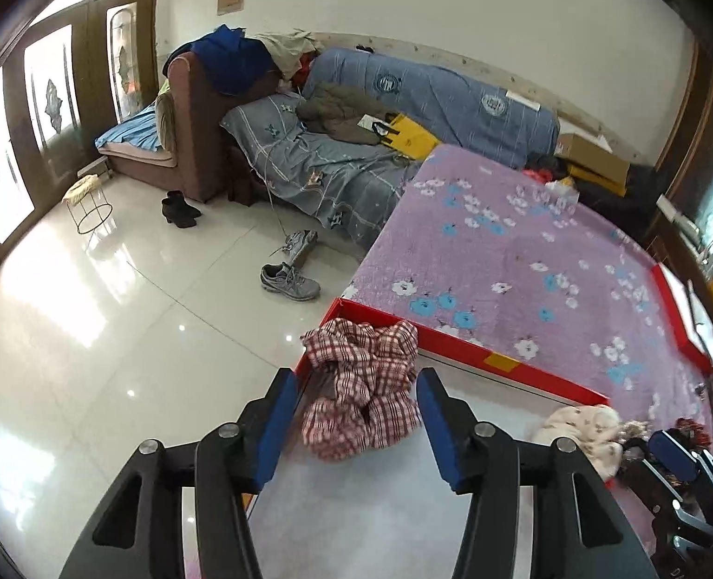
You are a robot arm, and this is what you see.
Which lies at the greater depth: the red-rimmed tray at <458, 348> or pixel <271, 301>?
pixel <271, 301>
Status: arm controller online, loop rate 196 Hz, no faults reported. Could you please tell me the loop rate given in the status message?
The reported loop rate is 196 Hz.
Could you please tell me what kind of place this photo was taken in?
A living room
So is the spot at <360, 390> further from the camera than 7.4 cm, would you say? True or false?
true
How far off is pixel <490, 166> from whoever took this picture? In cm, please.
48.0 cm
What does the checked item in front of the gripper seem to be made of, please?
Fabric
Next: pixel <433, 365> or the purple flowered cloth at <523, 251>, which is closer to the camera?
pixel <433, 365>
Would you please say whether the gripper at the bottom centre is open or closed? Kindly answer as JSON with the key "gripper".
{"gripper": "open"}
